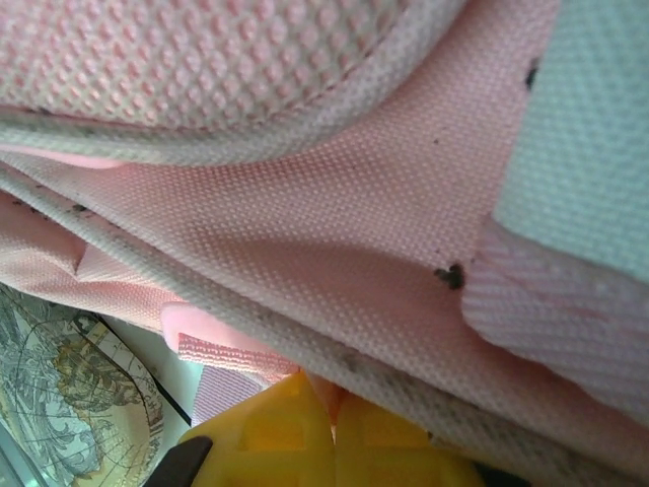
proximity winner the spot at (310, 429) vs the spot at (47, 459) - the spot at (310, 429)
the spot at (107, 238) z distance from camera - 0.073 meters
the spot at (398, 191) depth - 0.064 meters
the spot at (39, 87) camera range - 0.062 meters
